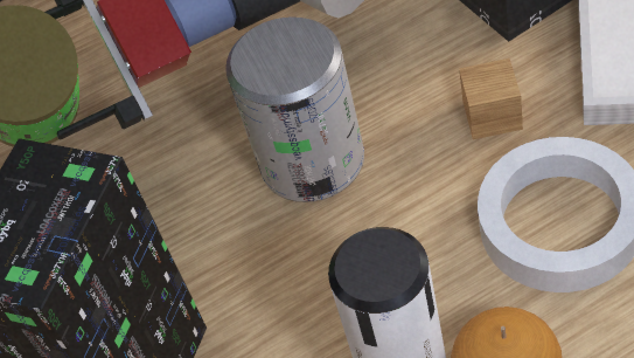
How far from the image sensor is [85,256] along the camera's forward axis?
614mm

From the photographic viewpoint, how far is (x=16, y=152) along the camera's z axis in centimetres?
64.6

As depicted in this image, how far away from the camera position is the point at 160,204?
2.761 ft

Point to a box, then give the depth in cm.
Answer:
[76,296], 61.1 cm

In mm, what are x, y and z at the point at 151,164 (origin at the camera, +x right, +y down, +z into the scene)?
(-119, -10, 865)

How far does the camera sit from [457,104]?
849 millimetres

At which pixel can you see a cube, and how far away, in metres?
(492, 98), 0.801 metres

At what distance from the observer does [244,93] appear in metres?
0.743

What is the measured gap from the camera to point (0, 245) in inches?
24.02

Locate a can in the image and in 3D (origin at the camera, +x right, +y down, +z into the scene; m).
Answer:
(391, 321), at (0.038, 0.073, 0.613)

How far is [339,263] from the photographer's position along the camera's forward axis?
2.045ft

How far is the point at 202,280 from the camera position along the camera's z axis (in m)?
0.796

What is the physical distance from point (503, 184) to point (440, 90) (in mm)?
116

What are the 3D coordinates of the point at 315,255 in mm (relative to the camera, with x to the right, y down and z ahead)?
(-1, 51, 792)
